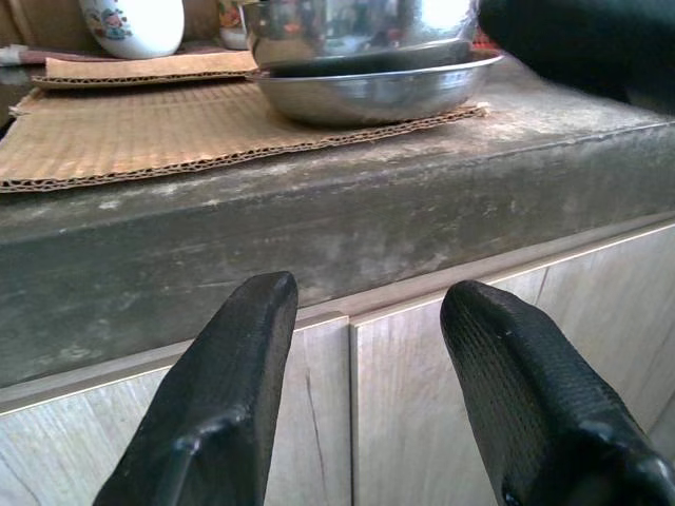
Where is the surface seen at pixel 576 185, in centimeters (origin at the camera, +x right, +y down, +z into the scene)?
(15.1, -4.4, 27.2)

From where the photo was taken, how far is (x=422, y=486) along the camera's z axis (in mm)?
402

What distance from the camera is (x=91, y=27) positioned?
503 millimetres

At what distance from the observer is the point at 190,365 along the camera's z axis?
66 mm

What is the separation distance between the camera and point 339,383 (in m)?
0.284

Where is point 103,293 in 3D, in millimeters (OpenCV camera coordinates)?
(-105, 18, 189)

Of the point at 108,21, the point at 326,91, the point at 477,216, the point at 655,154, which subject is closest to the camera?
the point at 326,91

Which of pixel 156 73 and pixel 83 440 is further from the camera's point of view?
pixel 156 73

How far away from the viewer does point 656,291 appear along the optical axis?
1.271 ft

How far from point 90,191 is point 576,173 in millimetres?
272

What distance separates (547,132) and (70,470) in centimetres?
34.0

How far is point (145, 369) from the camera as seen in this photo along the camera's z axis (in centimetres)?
22.0

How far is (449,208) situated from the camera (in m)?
0.240

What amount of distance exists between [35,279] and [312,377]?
16.0 cm

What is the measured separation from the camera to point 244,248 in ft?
0.669

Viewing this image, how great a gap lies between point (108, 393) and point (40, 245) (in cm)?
9.0

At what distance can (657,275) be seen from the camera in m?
0.373

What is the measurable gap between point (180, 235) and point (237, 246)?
26mm

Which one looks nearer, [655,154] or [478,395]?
[478,395]

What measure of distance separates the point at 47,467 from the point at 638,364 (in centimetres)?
53.0

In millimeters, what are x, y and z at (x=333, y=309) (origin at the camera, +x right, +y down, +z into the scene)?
(-4, 32, 247)

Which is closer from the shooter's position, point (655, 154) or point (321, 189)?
point (321, 189)

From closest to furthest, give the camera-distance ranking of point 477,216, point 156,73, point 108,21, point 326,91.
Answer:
point 326,91
point 477,216
point 156,73
point 108,21
